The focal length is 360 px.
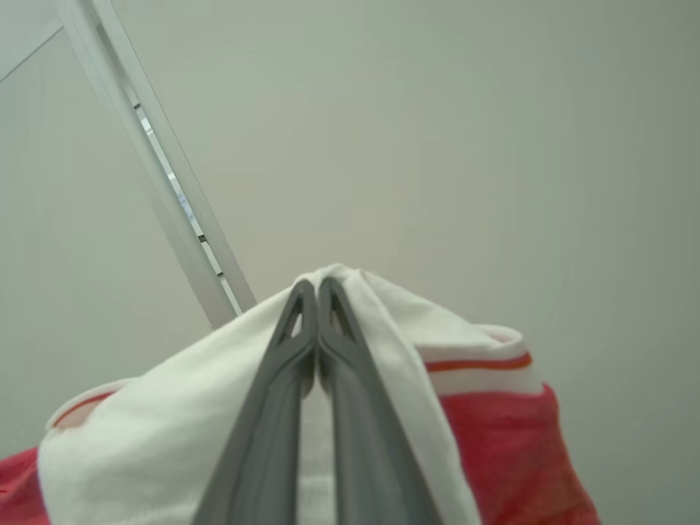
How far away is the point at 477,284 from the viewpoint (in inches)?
18.72

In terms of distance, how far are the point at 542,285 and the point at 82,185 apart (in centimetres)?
67.5

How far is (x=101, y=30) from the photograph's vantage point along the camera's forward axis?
1.566ft

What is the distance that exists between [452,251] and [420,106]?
18.2cm

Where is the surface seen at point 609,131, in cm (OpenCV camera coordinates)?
(28.8, -14.6, 42.9)

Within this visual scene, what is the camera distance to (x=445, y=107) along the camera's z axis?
44.4cm

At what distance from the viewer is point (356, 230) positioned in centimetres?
48.1

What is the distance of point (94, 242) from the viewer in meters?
0.531

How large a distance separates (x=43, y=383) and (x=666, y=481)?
95.2 cm

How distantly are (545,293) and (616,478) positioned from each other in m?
0.262

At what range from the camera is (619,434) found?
0.483 metres

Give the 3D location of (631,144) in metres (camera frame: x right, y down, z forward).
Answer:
(0.312, -0.132, 0.429)

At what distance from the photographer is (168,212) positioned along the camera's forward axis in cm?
50.7

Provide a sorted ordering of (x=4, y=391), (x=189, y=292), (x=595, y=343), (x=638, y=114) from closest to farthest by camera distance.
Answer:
(x=638, y=114) → (x=595, y=343) → (x=189, y=292) → (x=4, y=391)

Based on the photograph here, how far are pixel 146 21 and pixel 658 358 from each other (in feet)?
2.633

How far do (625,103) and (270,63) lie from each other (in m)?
0.418

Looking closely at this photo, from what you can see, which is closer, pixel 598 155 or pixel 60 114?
pixel 598 155

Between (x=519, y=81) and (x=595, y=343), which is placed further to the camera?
(x=595, y=343)

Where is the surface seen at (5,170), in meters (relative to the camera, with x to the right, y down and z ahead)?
(-0.582, -0.156, 0.529)

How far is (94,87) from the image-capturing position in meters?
0.486

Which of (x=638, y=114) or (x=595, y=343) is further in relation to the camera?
(x=595, y=343)

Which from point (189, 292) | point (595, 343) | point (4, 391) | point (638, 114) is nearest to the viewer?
point (638, 114)

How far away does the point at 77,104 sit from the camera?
501 millimetres
